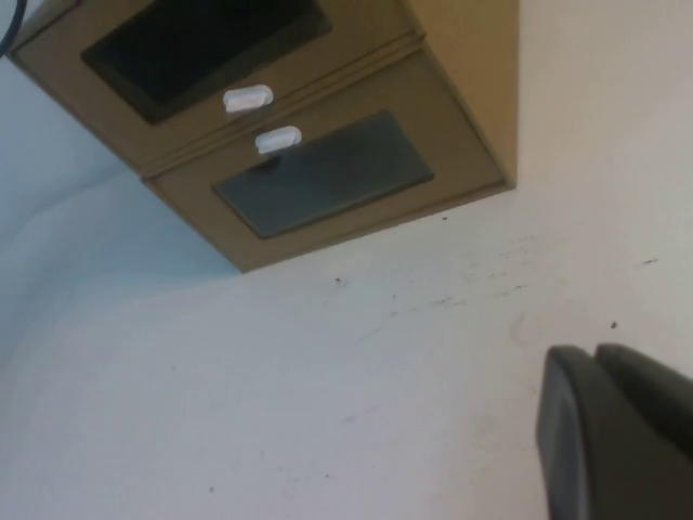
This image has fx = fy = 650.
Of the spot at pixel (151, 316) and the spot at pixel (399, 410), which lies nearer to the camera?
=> The spot at pixel (399, 410) is nearer the lens.
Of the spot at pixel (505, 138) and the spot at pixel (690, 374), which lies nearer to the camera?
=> The spot at pixel (690, 374) is nearer the lens.
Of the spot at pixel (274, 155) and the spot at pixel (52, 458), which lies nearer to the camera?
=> The spot at pixel (274, 155) is nearer the lens.
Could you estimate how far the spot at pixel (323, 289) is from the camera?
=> 22.0in or so.
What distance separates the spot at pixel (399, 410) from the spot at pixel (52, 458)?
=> About 15.6in apart.
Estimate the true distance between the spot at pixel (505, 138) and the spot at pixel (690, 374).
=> 9.4in or so.
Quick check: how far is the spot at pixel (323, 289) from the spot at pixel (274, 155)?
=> Roughly 4.8in in a straight line.
